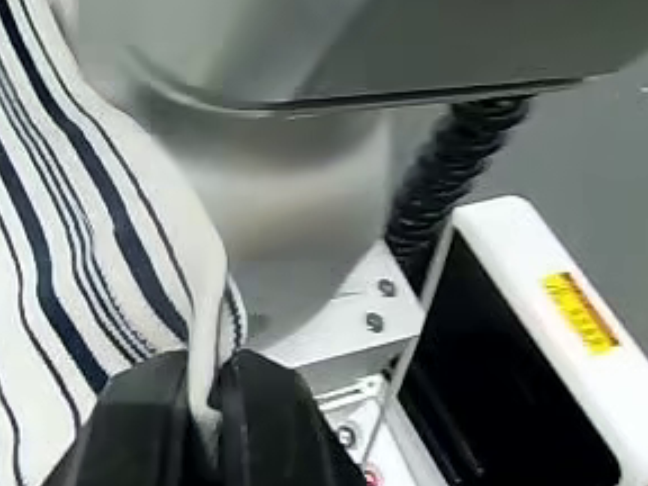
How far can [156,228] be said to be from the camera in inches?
4.71

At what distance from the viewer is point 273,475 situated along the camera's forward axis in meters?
0.06

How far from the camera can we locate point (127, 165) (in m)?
0.12

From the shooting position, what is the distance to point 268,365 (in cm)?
8.4
